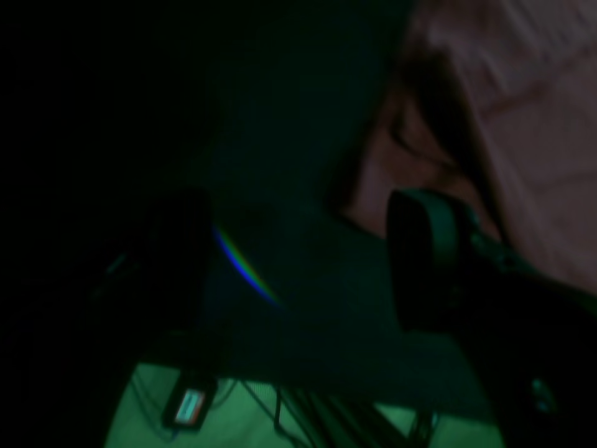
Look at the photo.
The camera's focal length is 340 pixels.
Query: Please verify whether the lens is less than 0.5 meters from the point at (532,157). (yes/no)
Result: yes
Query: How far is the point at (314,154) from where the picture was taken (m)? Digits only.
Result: 0.162
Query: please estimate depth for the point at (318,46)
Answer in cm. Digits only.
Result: 15.6
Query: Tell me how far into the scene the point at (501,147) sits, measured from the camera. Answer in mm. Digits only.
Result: 218
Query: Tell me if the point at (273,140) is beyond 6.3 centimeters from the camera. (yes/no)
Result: yes
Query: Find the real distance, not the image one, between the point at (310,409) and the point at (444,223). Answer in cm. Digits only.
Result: 37.9
